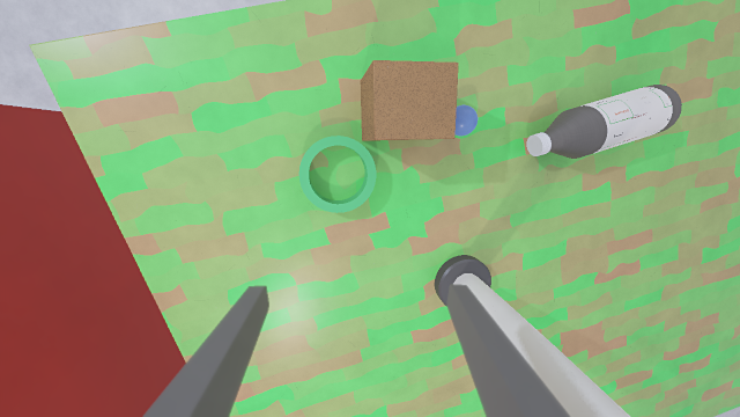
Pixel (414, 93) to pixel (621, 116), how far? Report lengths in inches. 11
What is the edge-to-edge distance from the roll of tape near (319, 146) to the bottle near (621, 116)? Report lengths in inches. 9
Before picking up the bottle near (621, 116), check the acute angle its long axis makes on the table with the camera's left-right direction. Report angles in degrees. 15
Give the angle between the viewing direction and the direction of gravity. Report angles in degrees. 16
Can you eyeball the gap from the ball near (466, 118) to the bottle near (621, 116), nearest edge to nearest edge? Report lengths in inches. 3
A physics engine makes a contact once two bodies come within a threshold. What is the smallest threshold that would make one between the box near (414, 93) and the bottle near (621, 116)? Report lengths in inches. 6
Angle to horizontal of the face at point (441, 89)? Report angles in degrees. 0
